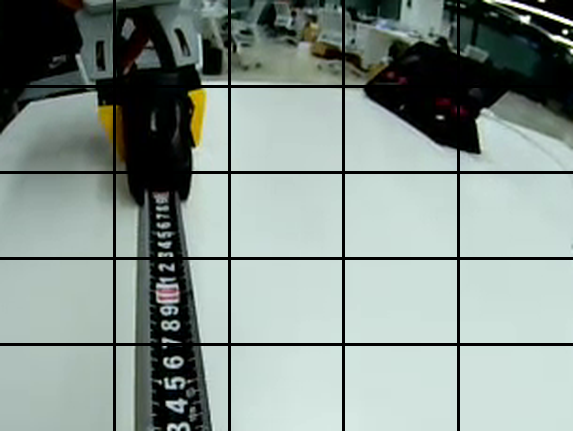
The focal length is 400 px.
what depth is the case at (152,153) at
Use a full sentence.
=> By my estimate, the case at (152,153) is 24.3 centimetres from the camera.
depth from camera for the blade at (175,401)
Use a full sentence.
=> The camera is separated from the blade at (175,401) by 12.7 centimetres.
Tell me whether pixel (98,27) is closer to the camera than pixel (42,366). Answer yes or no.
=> no
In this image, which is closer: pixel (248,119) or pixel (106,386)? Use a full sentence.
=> For pixel (248,119) versus pixel (106,386), closer to the camera is pixel (106,386).
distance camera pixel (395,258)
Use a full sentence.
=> Pixel (395,258) lies at roughly 25.1 centimetres from the camera.
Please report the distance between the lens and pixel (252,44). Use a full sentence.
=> The estimated depth of pixel (252,44) from the camera is 466.3 centimetres.
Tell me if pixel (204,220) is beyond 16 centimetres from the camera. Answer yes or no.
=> yes
